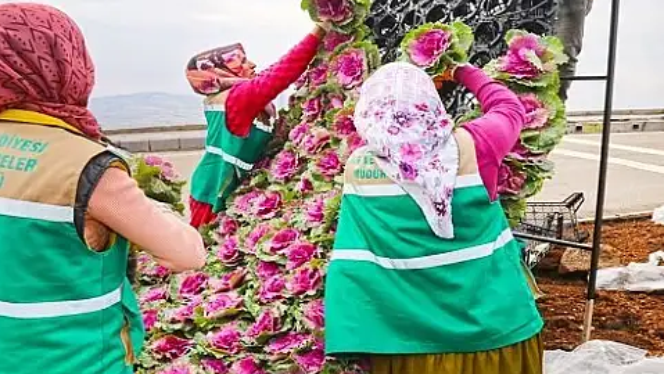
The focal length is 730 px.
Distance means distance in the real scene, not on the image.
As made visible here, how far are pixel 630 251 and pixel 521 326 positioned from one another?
3302 mm

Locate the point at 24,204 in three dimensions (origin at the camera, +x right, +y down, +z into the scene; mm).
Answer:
(-542, 30, 1243)

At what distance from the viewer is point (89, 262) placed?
1.33 m

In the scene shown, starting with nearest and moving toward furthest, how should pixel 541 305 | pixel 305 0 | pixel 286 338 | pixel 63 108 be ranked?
pixel 63 108 < pixel 286 338 < pixel 305 0 < pixel 541 305

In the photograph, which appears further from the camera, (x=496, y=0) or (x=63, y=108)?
(x=496, y=0)

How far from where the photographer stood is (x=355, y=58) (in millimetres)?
2644

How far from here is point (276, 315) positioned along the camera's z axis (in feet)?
7.40

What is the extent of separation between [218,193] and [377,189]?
1.31 meters

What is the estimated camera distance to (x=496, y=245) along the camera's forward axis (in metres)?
1.85

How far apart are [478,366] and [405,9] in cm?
143

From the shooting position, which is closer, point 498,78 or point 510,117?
point 510,117

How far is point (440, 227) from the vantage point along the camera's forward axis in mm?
1690

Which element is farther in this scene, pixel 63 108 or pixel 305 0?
pixel 305 0

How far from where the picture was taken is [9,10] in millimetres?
1258

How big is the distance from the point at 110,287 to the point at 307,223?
113cm

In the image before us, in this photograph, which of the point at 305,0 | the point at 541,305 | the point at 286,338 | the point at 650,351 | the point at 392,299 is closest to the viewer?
the point at 392,299

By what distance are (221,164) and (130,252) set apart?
4.39ft

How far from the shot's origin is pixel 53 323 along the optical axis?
1.31 meters

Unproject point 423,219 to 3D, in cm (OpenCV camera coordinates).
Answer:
(21, 8, 171)

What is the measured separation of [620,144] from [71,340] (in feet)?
35.9

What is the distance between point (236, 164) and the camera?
9.41 ft

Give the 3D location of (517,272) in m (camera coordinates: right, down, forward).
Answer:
(0.48, 0.22, 1.90)

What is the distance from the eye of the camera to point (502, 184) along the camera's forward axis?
2.23m
